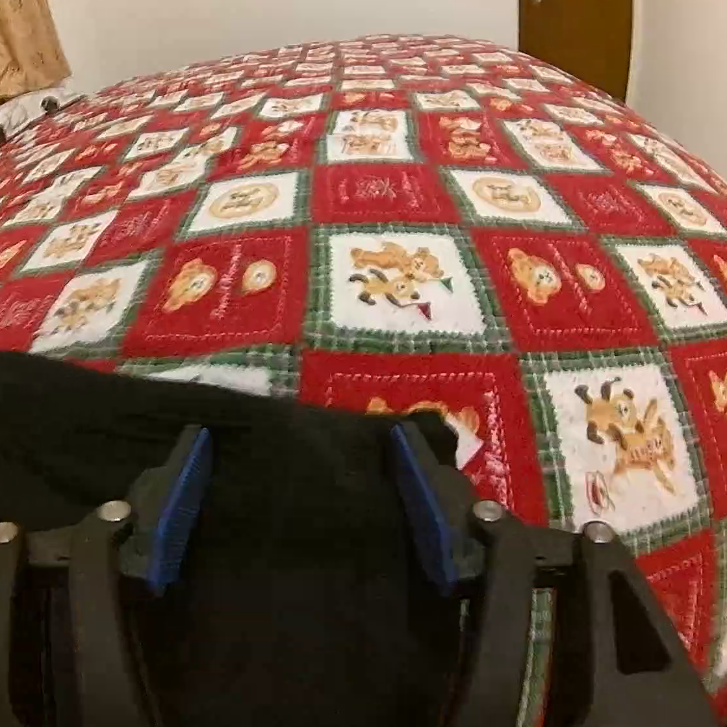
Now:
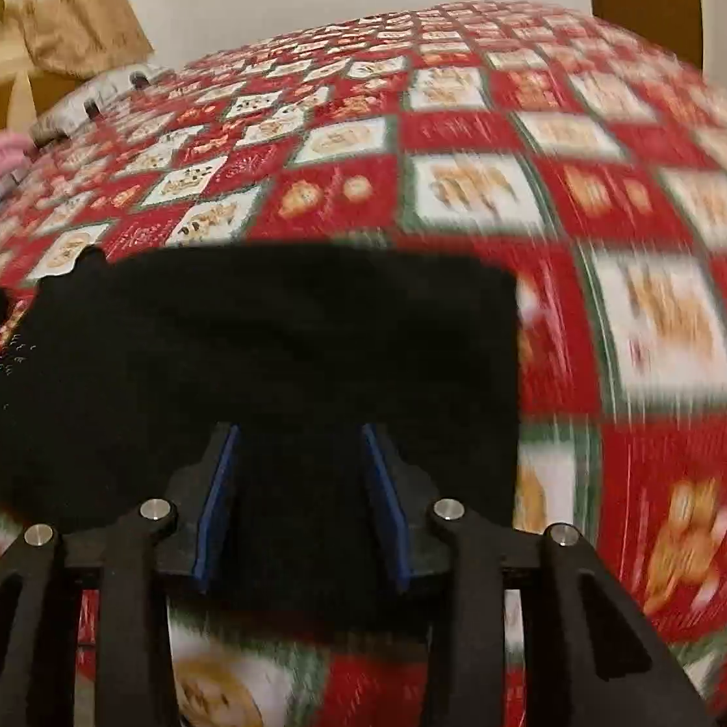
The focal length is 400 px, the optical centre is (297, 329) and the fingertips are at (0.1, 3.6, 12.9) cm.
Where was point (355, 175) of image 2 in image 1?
[258, 258]
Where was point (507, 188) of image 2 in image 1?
[440, 275]
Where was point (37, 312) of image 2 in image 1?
out of view
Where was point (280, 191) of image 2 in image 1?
[170, 271]
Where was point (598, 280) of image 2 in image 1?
[550, 406]
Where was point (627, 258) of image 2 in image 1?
[583, 371]
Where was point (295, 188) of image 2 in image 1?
[187, 269]
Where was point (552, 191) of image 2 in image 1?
[493, 278]
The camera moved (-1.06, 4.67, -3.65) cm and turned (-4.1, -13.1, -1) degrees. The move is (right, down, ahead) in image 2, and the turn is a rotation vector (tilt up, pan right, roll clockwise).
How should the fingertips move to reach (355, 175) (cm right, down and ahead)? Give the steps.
Same point in image 1: (258, 258)
Lens distortion: too large to triangulate
Estimated depth: about 25.9 cm
Right of the camera: about 4.0 cm
Down from the camera: about -10.6 cm
From the fingertips = (right, down, depth) - fingertips = (4.0, -10.6, 25.9) - (0.1, 3.6, 12.9) = (3.9, -14.2, 13.0) cm
Between the fingers? no
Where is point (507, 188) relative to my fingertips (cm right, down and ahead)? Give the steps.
Same point in image 1: (440, 275)
Lens distortion: too large to triangulate
Estimated depth: about 20.7 cm
Right of the camera: about 12.7 cm
Down from the camera: about -8.6 cm
From the fingertips = (right, down, depth) - fingertips = (12.7, -8.6, 20.7) - (0.1, 3.6, 12.9) = (12.6, -12.2, 7.8) cm
Between the fingers? no
